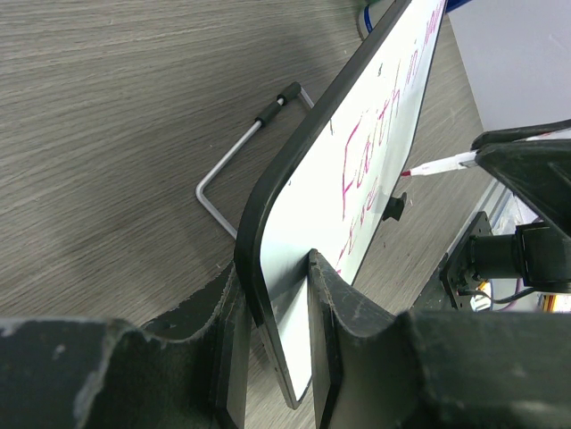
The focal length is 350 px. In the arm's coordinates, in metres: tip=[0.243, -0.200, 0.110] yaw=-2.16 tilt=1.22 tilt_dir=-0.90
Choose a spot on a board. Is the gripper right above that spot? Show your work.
Board: pixel (322, 194)
Where the gripper would land: (180, 272)
Error right in the image ~ 0.002 m
Error up in the image ~ 0.024 m
Image right, in the arm's axes = (cos(yaw), sin(yaw)) = (cos(-2.16), sin(-2.16)) = (-0.556, -0.831)
Image up, in the arm's axes = (-sin(yaw), cos(yaw)) = (0.831, -0.556)
Move = error right * image right + error up * image up = 0.002 * (-0.556, -0.831) + 0.024 * (0.831, -0.556) = (0.019, -0.015) m
New position = tip + move = (0.243, -0.200) + (0.019, -0.015) = (0.262, -0.215) m
Length of the move = sqrt(0.019**2 + (-0.015)**2) = 0.024 m
Lined up (within 0.02 m)? 0.024 >= 0.02, so no
